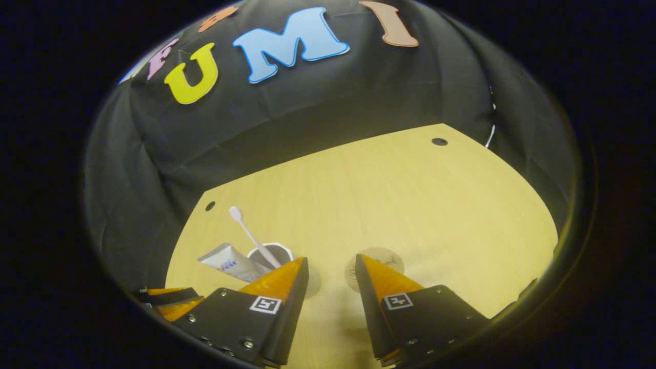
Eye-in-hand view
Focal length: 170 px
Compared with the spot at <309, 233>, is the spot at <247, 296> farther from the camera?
no
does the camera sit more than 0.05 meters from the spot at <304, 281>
yes
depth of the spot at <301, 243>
0.312 meters
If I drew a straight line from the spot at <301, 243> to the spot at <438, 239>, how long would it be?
0.246 meters
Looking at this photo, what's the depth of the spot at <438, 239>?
0.216 meters
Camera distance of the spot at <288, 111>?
0.479 meters
